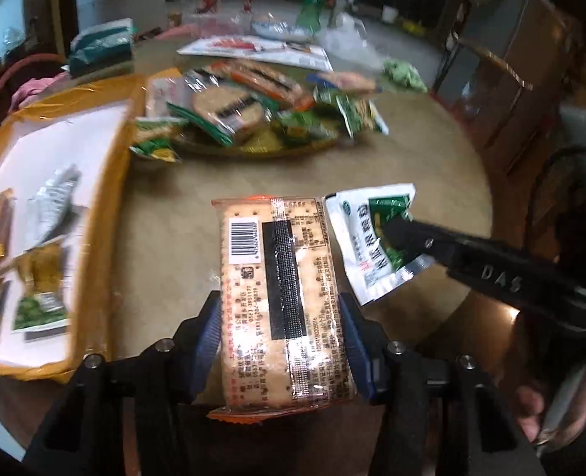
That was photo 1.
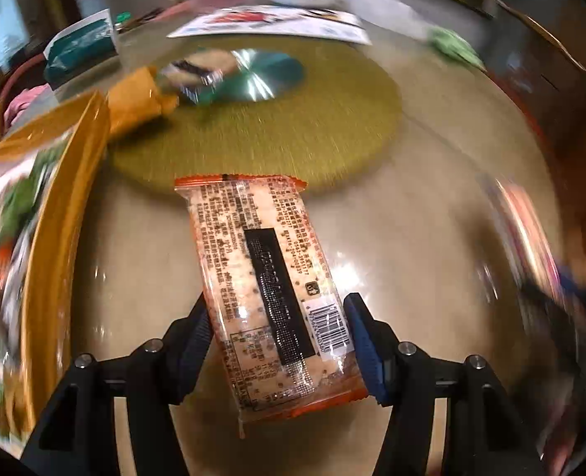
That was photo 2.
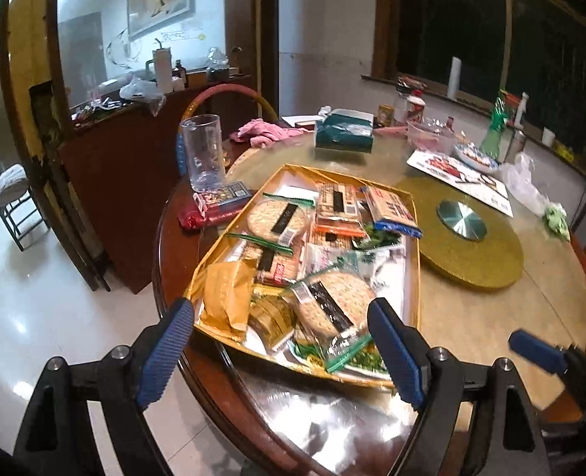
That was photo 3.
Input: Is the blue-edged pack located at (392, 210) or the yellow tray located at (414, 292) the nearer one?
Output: The yellow tray is closer.
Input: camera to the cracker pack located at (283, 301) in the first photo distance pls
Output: Estimated at 11.5 centimeters.
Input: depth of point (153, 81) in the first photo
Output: Depth: 21.3 centimeters.
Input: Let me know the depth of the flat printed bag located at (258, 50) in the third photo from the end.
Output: About 42.2 centimeters from the camera.
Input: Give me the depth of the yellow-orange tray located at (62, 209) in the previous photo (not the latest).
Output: The yellow-orange tray located at (62, 209) in the previous photo (not the latest) sits about 10.8 centimeters away.
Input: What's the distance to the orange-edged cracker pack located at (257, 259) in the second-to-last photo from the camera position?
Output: The camera is 10.4 centimeters from the orange-edged cracker pack located at (257, 259) in the second-to-last photo.
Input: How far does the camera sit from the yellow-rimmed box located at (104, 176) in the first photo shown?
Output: Estimated at 12.6 centimeters.
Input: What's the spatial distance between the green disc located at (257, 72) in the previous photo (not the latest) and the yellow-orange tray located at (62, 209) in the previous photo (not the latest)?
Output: Just about 21.5 centimeters.
